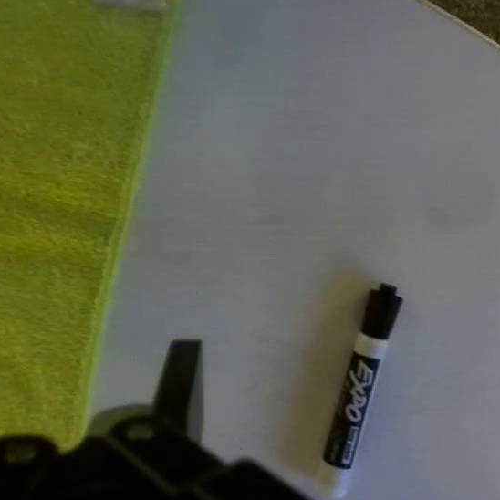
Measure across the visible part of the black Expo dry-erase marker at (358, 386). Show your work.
True span ≈ 13.0 cm
Endpoints: (328, 493), (389, 284)
Span in the image = √((389 - 328)² + (493 - 284)²) = 218 px
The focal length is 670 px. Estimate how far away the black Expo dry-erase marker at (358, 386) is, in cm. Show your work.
Depth = focal length × true span / span in the image = 670 × 13.0 / 218 = 40.0 cm
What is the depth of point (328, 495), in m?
0.40
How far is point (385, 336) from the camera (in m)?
0.37
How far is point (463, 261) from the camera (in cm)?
36.6
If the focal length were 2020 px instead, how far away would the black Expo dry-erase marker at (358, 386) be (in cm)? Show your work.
Depth = focal length × true span / span in the image = 2020 × 13.0 / 218 = 120.5 cm
